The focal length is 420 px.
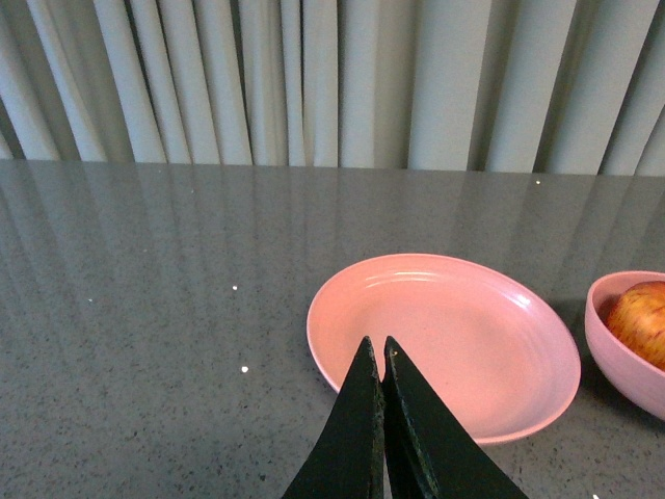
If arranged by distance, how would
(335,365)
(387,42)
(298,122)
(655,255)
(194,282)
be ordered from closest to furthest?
(335,365)
(194,282)
(655,255)
(387,42)
(298,122)

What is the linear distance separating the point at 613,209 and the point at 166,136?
2.186ft

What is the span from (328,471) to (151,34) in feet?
2.12

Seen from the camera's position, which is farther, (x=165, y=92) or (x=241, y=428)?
(x=165, y=92)

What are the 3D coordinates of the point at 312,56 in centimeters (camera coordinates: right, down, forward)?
(-2.8, -28.1, 58.3)

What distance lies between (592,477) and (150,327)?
0.32 meters

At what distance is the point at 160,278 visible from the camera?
39.9 centimetres

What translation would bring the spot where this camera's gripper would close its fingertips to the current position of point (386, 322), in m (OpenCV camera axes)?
(0.035, 0.034, 0.239)

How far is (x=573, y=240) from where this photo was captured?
0.49 metres

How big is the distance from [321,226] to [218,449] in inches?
12.02

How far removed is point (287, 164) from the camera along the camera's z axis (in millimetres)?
691

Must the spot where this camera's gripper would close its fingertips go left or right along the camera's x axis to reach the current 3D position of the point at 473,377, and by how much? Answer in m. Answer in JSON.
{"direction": "right", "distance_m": 0.090}

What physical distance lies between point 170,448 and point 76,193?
18.33 inches

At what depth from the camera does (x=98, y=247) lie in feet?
1.46

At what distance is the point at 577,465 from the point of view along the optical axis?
0.786 feet

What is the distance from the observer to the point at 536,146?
2.154 feet

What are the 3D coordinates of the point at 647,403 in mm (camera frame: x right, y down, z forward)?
(190, 89, 248)

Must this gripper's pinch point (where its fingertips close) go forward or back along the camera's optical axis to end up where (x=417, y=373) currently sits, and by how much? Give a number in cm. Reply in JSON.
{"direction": "back", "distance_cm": 1.8}

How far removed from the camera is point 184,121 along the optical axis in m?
0.64

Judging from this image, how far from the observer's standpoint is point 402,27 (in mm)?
588

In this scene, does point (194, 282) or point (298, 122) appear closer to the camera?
point (194, 282)

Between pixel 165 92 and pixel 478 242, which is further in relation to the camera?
pixel 165 92

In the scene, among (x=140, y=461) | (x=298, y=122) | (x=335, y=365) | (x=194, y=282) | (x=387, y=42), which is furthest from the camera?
(x=298, y=122)

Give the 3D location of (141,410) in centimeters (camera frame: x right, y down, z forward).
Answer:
(-12.4, 10.0, 26.7)

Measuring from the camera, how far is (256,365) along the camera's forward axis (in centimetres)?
30.3

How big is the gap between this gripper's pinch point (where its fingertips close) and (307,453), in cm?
17.2

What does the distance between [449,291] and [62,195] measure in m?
0.53
